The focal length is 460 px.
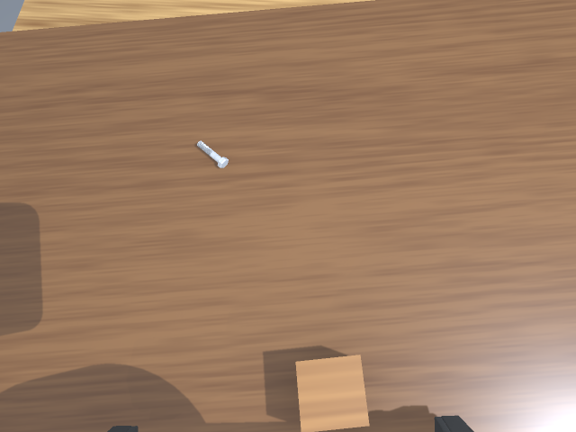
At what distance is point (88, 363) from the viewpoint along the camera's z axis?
188 millimetres

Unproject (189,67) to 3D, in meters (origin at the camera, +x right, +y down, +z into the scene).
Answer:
(-0.049, -0.075, 0.234)

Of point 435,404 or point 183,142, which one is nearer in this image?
point 435,404

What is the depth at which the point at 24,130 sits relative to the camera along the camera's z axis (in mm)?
230

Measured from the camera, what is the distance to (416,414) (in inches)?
6.66

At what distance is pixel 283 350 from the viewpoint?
7.16 inches

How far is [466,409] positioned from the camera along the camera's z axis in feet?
0.551

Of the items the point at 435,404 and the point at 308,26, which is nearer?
the point at 435,404

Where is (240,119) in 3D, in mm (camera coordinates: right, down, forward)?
(-22, -46, 221)

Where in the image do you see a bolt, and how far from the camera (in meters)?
[213, 155], 0.211 meters

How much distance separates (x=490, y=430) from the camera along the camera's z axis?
0.165 metres

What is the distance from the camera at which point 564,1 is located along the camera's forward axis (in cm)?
22.8

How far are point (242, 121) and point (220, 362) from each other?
4.28 inches

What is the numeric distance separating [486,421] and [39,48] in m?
0.271

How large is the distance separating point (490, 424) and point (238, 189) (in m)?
0.138

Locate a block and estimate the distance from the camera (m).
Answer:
[331, 393], 0.154 m

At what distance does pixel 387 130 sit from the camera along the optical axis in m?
0.211

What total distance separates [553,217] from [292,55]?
143 millimetres
